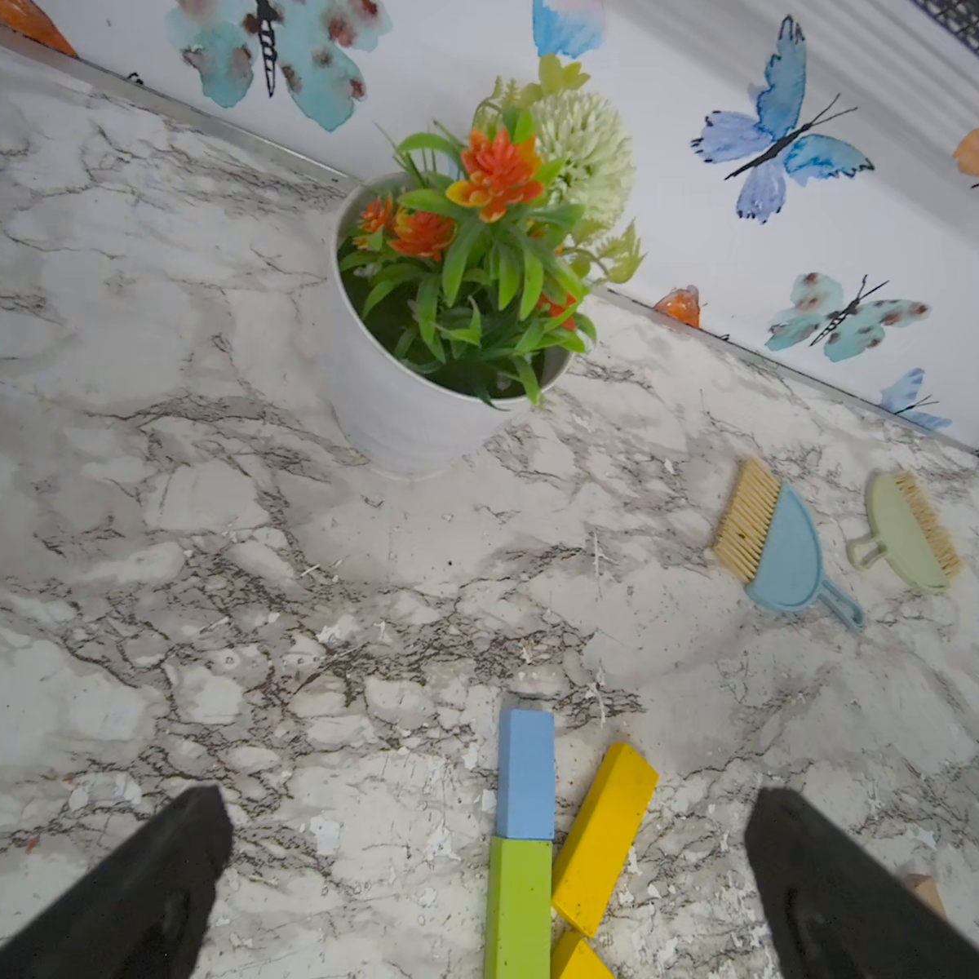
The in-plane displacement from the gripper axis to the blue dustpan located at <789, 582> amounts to 25 centimetres to the right and 17 centimetres down.
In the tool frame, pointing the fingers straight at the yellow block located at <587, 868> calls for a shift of 6 centimetres to the right and 21 centimetres down.
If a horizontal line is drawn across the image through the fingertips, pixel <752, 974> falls below it.
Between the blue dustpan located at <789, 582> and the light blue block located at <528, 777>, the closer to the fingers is the light blue block.
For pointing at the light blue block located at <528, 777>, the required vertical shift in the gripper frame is down.
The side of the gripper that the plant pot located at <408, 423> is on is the left.
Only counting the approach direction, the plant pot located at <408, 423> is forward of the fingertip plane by 19 centimetres.
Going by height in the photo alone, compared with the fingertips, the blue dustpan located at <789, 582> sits higher.
